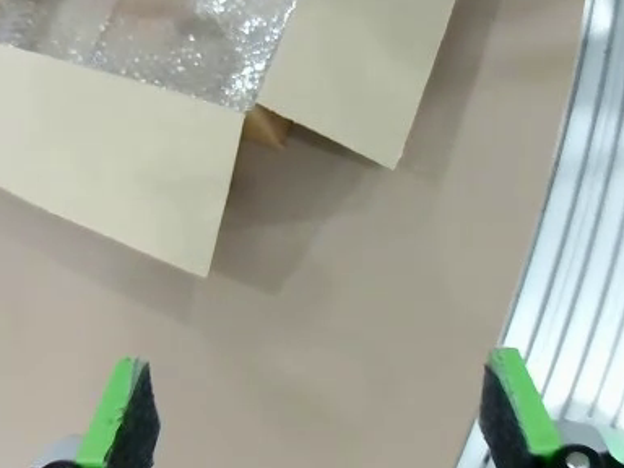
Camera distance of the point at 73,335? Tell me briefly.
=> Roughly 52 centimetres from the viewpoint.
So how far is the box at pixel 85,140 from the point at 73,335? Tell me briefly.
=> Approximately 19 centimetres.
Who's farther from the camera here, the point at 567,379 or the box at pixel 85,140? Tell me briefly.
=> The point at 567,379, by depth.
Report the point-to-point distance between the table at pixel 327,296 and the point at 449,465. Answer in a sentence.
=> I'd say 17 centimetres.
